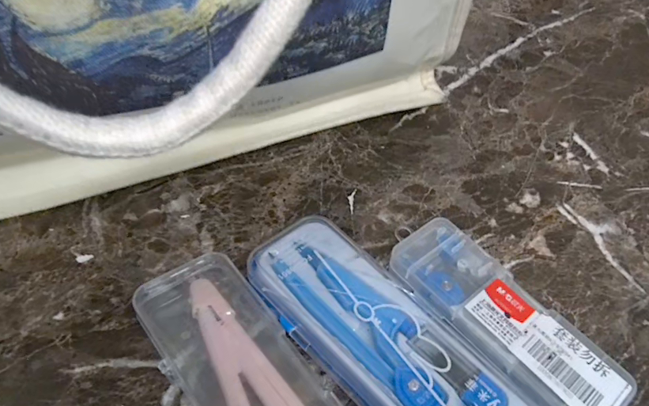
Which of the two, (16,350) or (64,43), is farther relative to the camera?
(16,350)

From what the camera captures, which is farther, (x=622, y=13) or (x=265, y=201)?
(x=622, y=13)

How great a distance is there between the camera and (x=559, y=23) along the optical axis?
464 mm

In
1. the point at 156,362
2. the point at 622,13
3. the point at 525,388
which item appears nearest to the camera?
the point at 525,388

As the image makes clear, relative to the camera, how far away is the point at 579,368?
0.706ft

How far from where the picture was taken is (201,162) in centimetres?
31.1

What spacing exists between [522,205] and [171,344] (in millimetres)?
208

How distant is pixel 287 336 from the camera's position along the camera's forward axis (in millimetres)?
233

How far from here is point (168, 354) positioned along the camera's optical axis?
8.68 inches

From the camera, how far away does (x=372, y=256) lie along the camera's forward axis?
278 millimetres

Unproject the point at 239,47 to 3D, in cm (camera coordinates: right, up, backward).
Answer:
(-2.4, 4.3, -17.7)

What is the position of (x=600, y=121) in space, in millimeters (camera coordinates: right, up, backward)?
(201, 55, -370)

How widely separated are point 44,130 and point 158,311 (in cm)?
9.8

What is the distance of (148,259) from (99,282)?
2.3 cm

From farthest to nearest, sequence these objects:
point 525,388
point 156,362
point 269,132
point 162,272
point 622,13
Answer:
point 622,13
point 269,132
point 162,272
point 156,362
point 525,388

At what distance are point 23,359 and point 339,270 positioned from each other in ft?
0.443

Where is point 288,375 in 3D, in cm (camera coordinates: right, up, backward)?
(-1.4, -6.8, -21.7)

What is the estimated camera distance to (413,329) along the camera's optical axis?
231 mm

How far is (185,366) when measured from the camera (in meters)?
0.219

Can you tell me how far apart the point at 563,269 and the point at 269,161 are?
17.8 centimetres

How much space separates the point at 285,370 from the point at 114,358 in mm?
74

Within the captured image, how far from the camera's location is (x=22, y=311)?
0.249 metres
